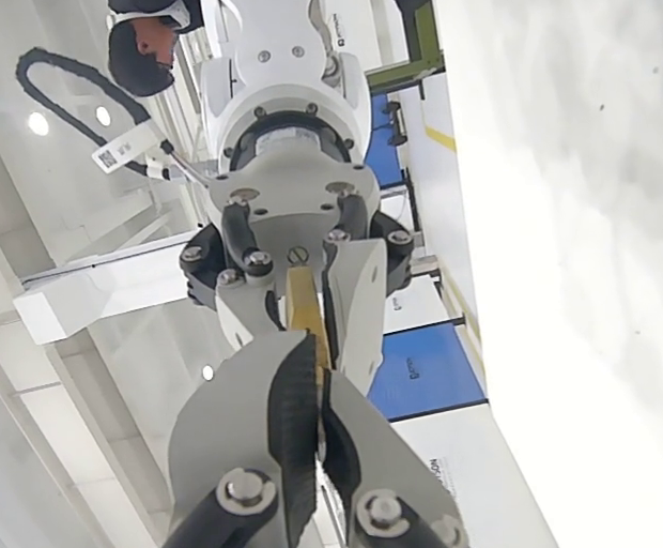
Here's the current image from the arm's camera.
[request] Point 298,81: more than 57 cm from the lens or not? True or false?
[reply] false
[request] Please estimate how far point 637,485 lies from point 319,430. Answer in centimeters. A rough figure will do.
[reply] 28
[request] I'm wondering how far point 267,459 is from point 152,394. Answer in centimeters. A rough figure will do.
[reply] 533
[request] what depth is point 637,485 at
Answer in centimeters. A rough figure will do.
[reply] 29
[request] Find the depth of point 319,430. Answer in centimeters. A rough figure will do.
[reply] 12
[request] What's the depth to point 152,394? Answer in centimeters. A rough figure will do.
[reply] 499
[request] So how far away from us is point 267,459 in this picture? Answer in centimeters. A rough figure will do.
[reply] 9
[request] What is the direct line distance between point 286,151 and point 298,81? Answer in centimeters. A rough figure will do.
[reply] 7
